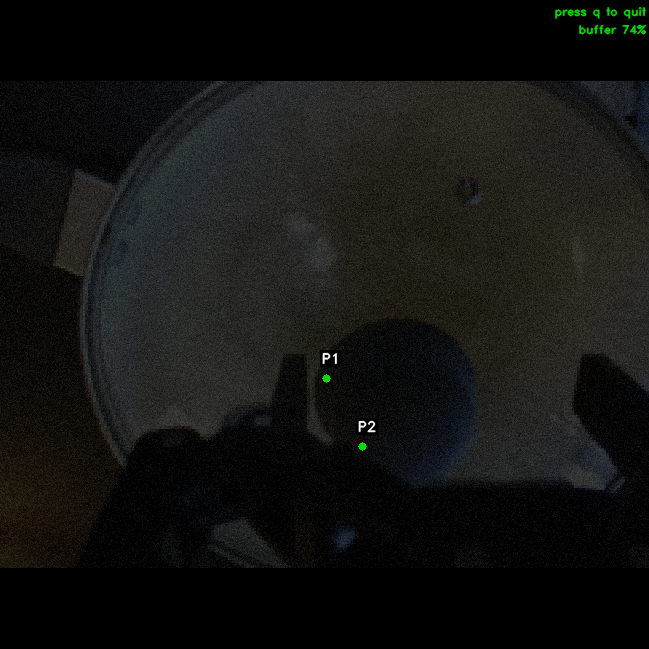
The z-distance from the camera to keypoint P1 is 0.186 meters.
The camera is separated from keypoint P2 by 0.169 meters.
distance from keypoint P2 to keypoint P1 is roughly 0.030 meters
